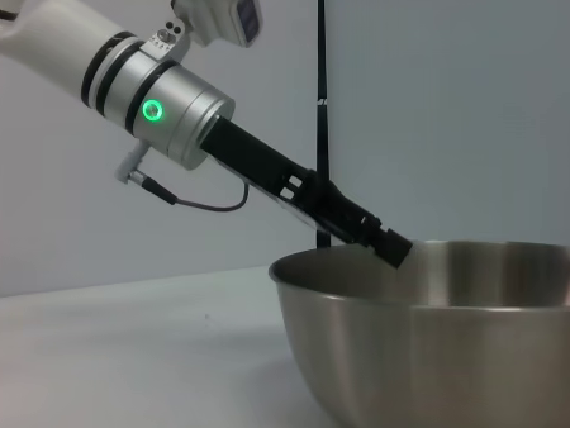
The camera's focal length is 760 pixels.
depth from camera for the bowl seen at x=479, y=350 ~0.336 m.
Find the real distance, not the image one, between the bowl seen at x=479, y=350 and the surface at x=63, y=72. ~0.314 m.
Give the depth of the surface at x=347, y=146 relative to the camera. ~0.942 m.
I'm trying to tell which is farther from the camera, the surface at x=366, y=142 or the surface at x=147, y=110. The surface at x=366, y=142.
